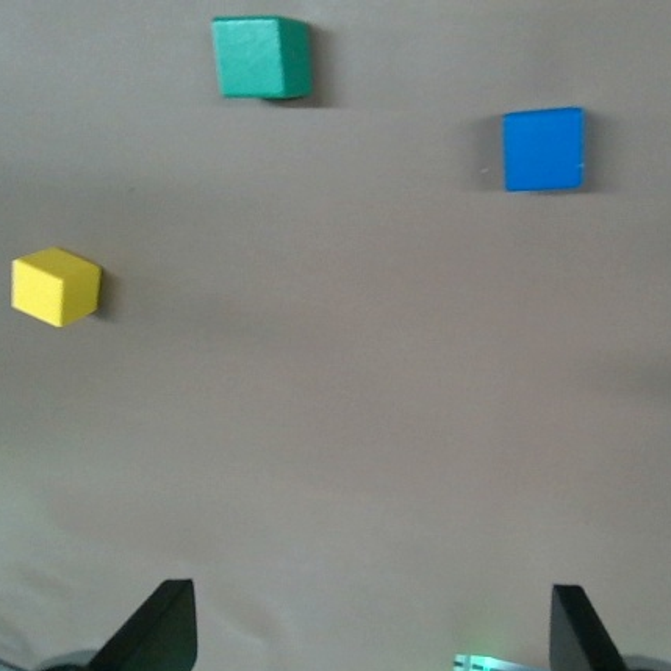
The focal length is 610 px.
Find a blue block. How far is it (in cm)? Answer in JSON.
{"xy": [543, 139], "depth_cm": 39.0}
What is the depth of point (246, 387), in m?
0.588
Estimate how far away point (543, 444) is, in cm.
54.5
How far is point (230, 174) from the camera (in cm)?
49.8
